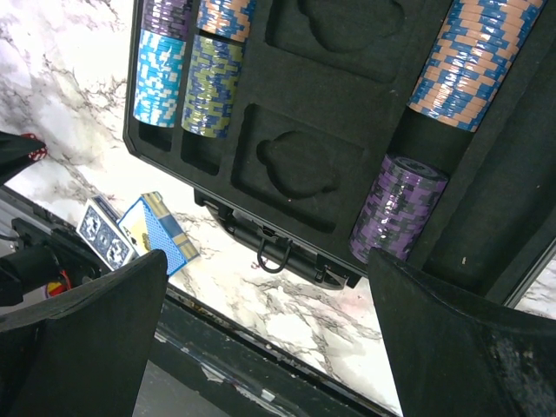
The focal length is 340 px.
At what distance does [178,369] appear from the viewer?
470 millimetres

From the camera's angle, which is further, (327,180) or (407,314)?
(327,180)

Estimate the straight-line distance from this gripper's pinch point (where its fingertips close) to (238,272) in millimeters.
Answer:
228

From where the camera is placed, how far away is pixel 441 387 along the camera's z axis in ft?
0.267

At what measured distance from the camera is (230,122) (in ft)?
0.836

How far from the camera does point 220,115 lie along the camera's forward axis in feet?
0.814

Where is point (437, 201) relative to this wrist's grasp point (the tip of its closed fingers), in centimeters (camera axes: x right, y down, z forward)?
(10.1, -2.6, 5.7)

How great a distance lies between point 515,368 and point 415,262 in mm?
175

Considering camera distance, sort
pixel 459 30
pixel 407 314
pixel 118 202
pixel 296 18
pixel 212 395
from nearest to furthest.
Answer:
pixel 407 314 < pixel 459 30 < pixel 296 18 < pixel 118 202 < pixel 212 395

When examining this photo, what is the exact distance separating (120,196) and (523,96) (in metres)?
0.409

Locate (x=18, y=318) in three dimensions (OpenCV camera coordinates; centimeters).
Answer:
(-5.9, 2.4, 7.6)

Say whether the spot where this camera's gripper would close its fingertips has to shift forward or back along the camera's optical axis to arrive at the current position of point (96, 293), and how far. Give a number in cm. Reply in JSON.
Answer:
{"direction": "back", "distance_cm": 5.4}

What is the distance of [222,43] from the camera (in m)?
0.224

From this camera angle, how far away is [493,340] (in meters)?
0.061

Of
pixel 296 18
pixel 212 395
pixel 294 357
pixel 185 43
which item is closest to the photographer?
pixel 296 18

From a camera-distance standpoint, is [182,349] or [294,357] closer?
[294,357]

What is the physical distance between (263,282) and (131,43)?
25.0 centimetres

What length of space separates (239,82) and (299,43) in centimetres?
4.9

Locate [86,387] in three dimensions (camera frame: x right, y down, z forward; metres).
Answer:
(-0.050, 0.045, 0.087)

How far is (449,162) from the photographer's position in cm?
21.3

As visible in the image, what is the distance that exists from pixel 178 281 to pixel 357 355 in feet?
0.739

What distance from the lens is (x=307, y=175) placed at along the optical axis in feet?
0.862

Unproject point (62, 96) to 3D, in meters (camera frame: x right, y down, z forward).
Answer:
(-0.269, -0.141, 0.414)

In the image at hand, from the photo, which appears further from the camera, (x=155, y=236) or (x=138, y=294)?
(x=155, y=236)

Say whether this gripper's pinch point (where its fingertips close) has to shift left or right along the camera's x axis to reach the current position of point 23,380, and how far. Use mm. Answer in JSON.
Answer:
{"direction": "left", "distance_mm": 45}

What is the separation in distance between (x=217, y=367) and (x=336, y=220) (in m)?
0.294

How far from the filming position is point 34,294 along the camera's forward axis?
576mm
